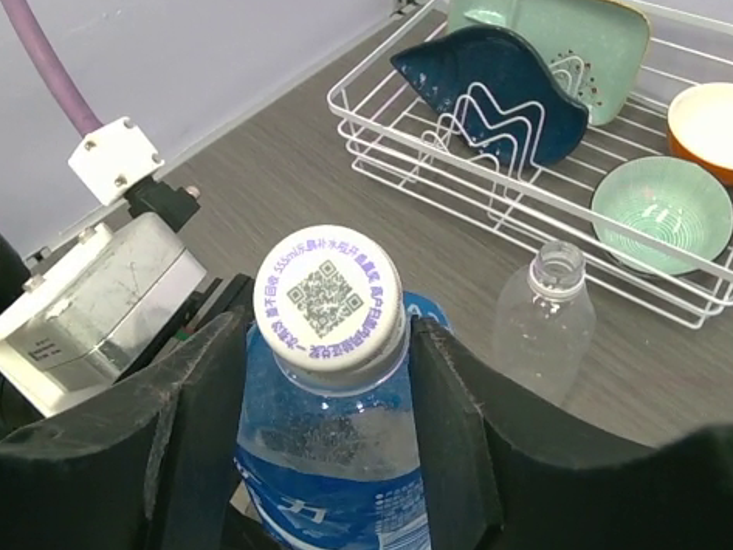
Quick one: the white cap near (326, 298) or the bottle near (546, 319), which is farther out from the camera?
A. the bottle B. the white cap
A
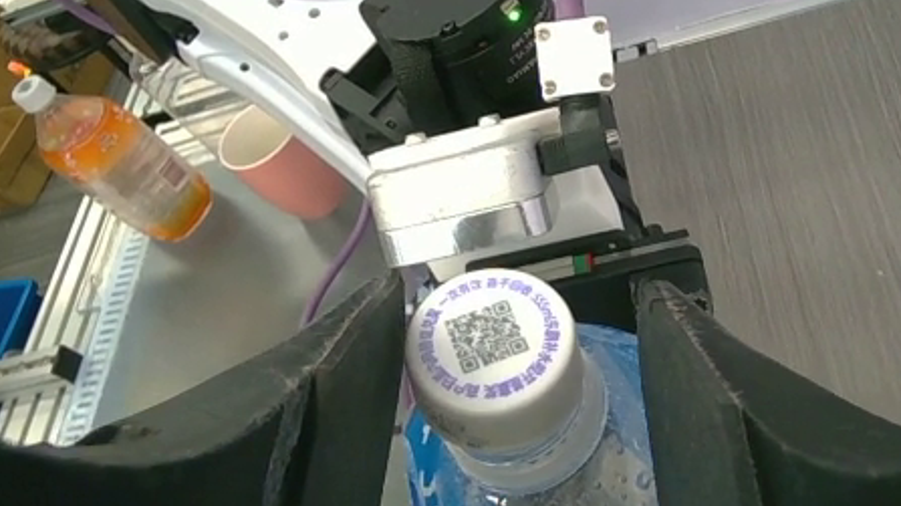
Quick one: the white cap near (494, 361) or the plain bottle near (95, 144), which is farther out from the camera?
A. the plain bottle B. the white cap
A
